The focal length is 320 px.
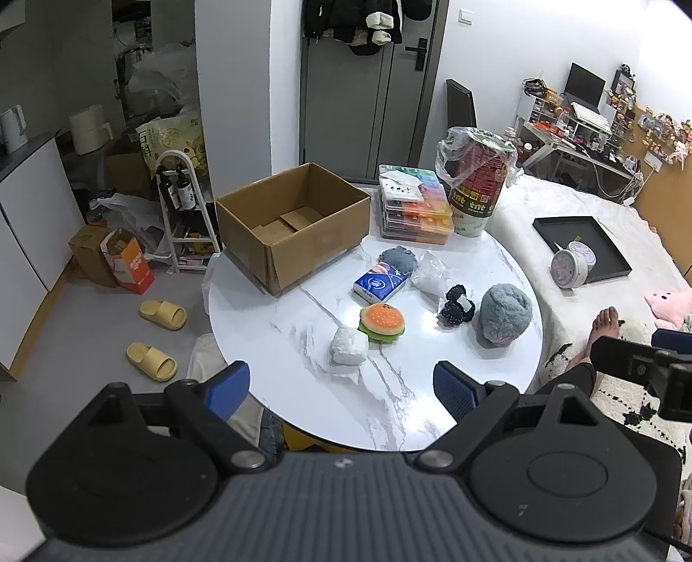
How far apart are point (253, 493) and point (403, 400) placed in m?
0.355

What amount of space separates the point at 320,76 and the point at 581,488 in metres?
2.036

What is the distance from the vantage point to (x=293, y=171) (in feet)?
1.802

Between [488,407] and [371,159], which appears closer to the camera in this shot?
[488,407]

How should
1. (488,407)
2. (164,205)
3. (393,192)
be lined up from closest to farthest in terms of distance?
1. (488,407)
2. (393,192)
3. (164,205)

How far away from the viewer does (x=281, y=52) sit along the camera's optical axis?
949 mm

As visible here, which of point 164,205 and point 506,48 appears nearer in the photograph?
point 164,205

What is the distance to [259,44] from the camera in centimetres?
75.2

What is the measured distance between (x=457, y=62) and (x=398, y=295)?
1784 millimetres

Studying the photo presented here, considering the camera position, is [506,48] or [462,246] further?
[506,48]

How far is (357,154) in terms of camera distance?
199.9 cm

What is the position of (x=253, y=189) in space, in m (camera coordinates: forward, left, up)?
(0.508, 0.150, 0.168)

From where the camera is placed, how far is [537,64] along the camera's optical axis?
1376mm

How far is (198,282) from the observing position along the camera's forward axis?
139.4 centimetres

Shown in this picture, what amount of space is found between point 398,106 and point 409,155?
355 millimetres

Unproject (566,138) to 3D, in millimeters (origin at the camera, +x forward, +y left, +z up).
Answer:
(1422, -1336, 906)

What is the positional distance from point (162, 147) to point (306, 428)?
1.130 m

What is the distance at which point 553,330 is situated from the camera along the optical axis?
83.2 cm

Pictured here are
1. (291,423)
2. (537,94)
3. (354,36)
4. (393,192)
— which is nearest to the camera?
(291,423)

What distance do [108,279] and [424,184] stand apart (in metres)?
1.453

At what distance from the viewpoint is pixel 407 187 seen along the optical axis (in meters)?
0.604

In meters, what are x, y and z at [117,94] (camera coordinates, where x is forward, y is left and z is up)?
(1.382, 1.428, 1.243)

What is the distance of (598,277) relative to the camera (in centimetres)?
96.4
